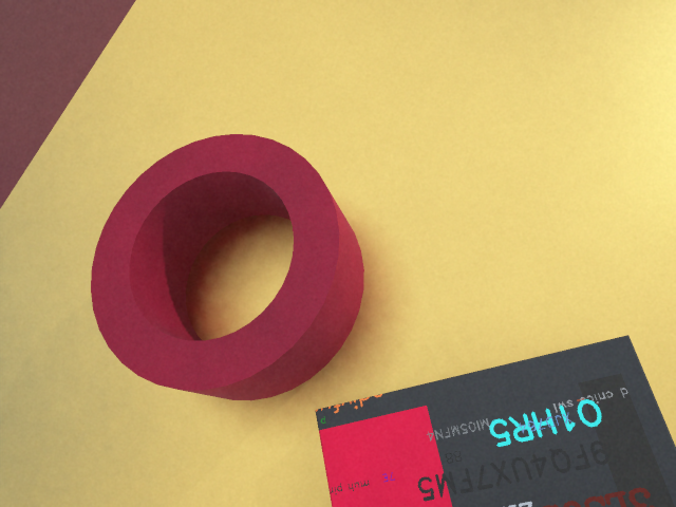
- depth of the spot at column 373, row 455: 0.204 m.
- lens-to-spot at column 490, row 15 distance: 0.286 m.
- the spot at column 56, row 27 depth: 1.787 m.
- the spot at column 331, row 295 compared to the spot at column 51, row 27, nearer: The spot at column 331, row 295.
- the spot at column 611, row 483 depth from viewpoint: 0.182 m.
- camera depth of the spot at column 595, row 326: 0.221 m.
